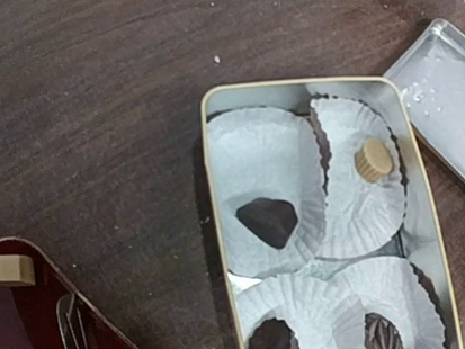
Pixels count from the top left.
Operator: The chocolate at (269, 218) — how wide is it in reality in centimetres? Answer in JSON.
Robot: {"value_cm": 2.8}
Operator: What is the direct line distance between the chocolate at (269, 218) and the red lacquer tray at (15, 318) in centimetres? Answer in JSON.
Robot: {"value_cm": 16.6}
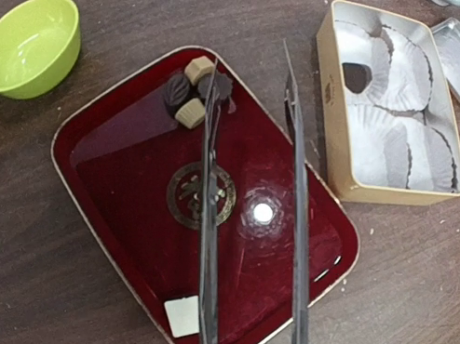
Operator: The small tan block at (191, 114) — how wide is it in reality in centimetres? Answer in JSON.
Robot: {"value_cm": 2.4}
Operator: What is the direct line distance between the gold emblem at (182, 196) and the green bowl at (30, 49) in centimetres? Answer in JSON.
Robot: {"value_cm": 23.7}
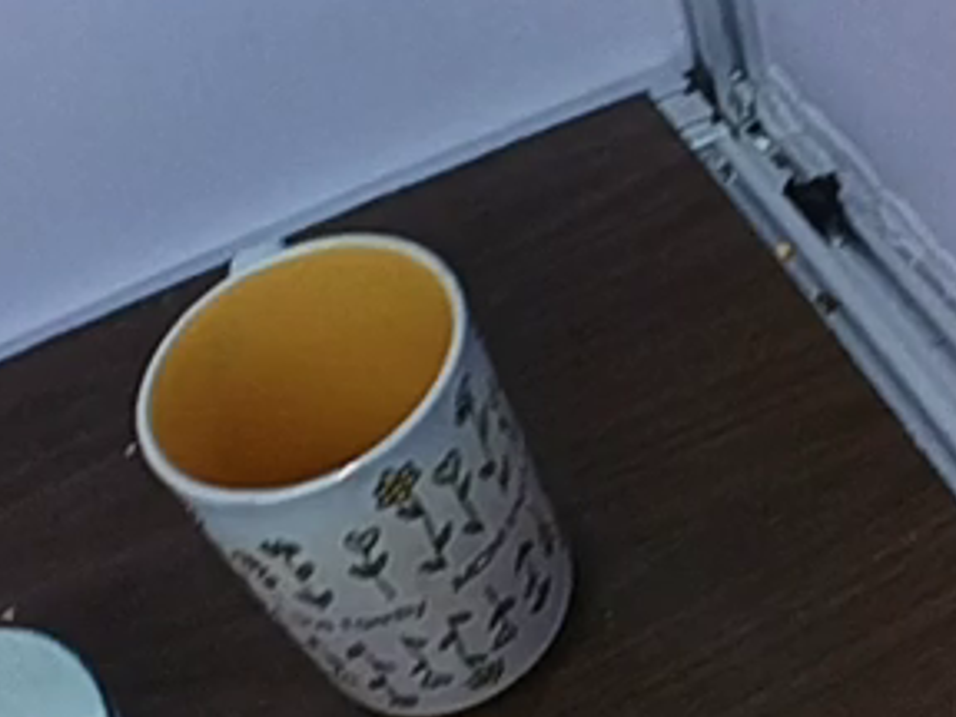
Operator: The flowered mug — how wide is it in reality in centimetres? Answer in JSON.
Robot: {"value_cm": 8.0}
